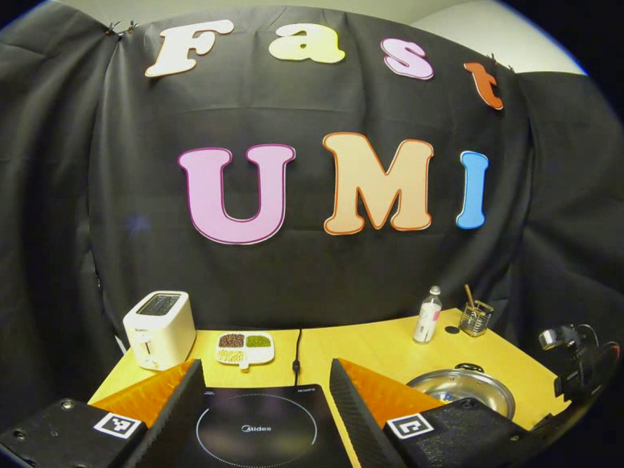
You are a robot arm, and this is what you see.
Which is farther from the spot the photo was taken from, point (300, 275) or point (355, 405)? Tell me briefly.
Point (300, 275) is farther.
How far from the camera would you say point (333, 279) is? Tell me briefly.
Somewhere near 72.8 cm.
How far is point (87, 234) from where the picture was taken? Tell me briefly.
56.5 cm.
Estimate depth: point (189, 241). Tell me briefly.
The camera is 65.5 cm from point (189, 241).
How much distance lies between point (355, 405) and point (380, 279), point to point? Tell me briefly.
It comes to 69.2 cm.
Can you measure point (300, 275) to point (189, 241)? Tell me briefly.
It comes to 33.2 cm.
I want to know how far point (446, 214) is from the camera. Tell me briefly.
The depth is 72.8 cm.
